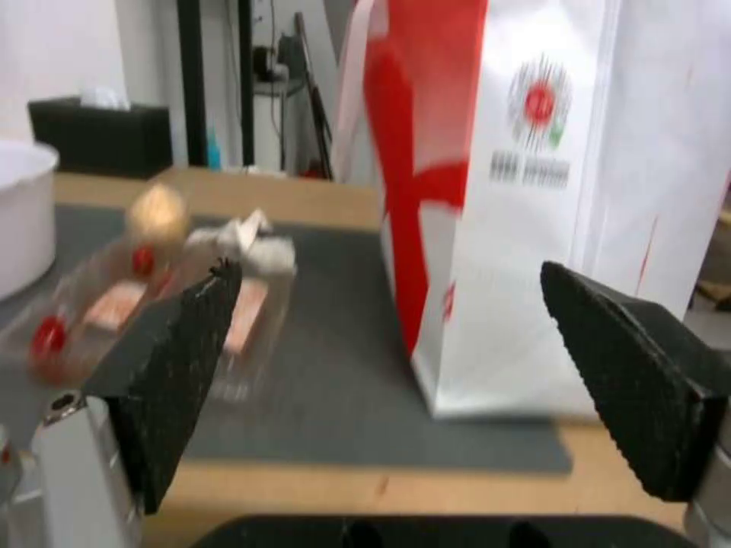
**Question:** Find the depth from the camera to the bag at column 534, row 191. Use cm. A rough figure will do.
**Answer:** 27 cm

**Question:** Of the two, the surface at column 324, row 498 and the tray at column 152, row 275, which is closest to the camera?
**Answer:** the surface at column 324, row 498

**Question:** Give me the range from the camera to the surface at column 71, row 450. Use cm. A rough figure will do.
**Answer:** 6 cm

